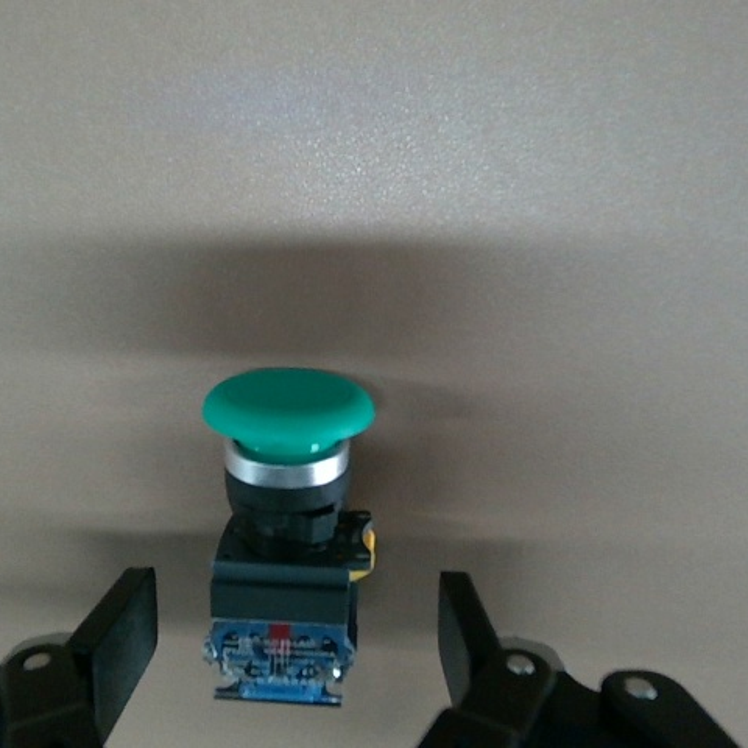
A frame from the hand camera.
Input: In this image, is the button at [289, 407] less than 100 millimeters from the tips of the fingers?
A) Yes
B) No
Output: A
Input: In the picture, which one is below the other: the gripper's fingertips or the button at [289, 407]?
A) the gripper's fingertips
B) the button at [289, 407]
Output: A
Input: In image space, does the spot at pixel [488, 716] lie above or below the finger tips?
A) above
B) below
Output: B
